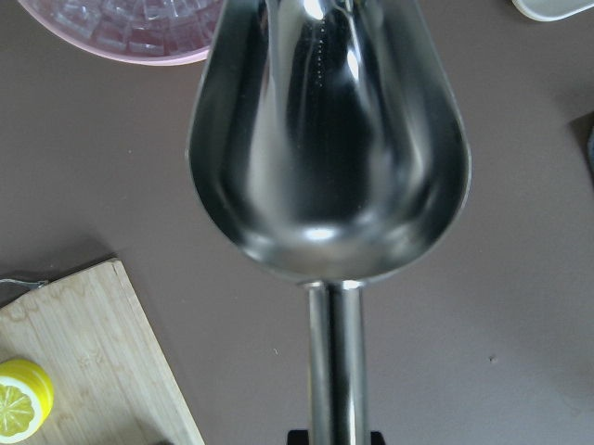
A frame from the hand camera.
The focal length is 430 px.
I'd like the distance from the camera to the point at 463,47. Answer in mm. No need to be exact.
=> 358 millimeters
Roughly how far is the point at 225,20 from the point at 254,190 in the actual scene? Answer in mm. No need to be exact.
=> 49 millimeters
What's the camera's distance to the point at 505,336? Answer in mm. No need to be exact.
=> 385 millimeters
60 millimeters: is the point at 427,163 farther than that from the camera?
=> yes
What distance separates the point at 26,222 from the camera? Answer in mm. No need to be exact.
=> 365 millimeters
